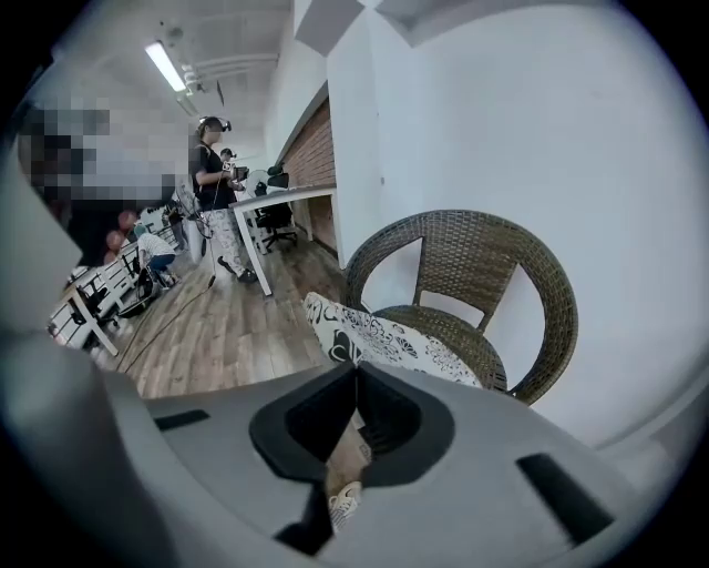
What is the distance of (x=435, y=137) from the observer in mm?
450

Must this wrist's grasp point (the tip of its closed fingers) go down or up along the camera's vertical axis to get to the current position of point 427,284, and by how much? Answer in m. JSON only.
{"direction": "up", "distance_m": 0.034}

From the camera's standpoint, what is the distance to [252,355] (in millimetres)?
817

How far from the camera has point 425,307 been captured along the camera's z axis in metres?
0.521

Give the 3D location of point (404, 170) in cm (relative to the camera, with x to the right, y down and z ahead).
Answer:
(17.9, -40.5, 54.5)

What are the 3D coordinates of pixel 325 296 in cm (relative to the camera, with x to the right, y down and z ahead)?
(-24.1, 13.6, 123.9)

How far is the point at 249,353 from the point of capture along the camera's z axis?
830mm

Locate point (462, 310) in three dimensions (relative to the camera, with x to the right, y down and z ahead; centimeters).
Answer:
(33.7, 10.0, 47.5)

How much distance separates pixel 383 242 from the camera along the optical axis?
1.599 feet

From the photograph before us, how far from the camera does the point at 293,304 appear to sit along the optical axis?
1183 millimetres

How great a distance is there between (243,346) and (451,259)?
116.8 cm

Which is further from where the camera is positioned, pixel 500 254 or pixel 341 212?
pixel 341 212

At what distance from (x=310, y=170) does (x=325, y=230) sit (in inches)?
28.75

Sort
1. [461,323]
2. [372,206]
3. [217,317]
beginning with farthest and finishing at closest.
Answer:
1. [217,317]
2. [372,206]
3. [461,323]

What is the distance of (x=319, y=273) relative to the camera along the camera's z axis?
1.540m

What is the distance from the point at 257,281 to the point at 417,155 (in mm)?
1652

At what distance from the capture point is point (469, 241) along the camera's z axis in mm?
419

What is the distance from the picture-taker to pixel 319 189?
1.142 meters

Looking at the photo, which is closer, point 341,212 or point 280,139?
point 341,212

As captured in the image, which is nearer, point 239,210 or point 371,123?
point 371,123

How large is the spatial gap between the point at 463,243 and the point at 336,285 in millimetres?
1051

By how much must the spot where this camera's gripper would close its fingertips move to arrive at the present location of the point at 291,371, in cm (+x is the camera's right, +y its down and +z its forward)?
(-32.2, 41.3, 64.0)

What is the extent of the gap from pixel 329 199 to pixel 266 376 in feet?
4.752

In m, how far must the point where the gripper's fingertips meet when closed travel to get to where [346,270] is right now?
0.361

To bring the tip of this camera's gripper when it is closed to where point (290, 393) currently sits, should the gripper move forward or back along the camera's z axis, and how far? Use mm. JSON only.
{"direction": "back", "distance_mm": 47}

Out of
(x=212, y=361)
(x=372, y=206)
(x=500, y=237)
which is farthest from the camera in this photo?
(x=212, y=361)

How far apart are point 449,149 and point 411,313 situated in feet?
1.862
